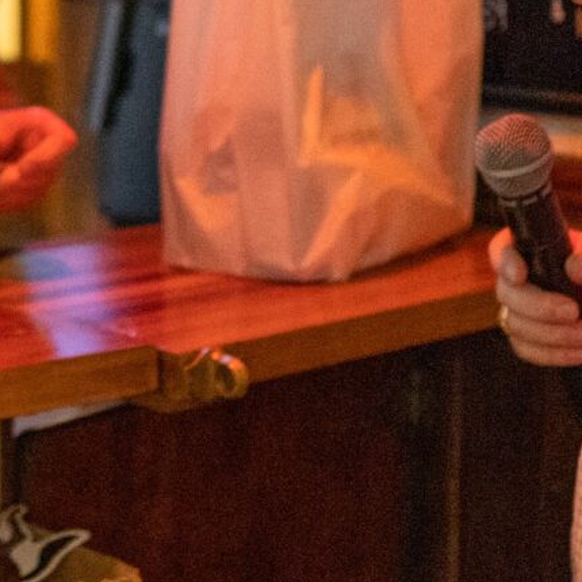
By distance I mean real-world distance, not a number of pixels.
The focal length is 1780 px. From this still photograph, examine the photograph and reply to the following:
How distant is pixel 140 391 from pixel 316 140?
16.5 inches

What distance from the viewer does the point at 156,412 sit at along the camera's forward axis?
189cm

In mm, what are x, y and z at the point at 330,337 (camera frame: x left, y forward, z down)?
(-40, 1789, 47)

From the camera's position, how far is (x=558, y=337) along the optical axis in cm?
159

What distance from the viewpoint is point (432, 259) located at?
2079 mm

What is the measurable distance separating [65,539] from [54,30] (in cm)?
373

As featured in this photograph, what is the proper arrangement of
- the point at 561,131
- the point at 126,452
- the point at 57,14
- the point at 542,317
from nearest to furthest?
the point at 542,317, the point at 126,452, the point at 561,131, the point at 57,14

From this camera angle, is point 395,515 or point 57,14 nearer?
point 395,515

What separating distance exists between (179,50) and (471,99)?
35cm

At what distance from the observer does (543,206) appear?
4.91 ft

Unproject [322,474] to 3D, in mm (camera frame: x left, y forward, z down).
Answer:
(-37, 2065, 210)

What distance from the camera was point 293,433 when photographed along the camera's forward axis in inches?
79.8

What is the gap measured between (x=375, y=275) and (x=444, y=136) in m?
0.19

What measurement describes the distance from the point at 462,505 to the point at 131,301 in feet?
1.76

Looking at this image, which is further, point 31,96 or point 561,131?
point 31,96

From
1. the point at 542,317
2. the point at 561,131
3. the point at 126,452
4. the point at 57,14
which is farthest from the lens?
the point at 57,14

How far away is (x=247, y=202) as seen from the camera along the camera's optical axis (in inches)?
77.3

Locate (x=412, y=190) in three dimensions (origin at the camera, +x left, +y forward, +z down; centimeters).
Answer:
(-14, 200, -11)

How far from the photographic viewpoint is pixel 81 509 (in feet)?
6.17

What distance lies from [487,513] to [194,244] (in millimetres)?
490

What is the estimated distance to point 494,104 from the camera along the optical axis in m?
2.34

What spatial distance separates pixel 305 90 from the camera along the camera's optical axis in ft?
6.32

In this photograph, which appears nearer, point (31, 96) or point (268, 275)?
point (268, 275)
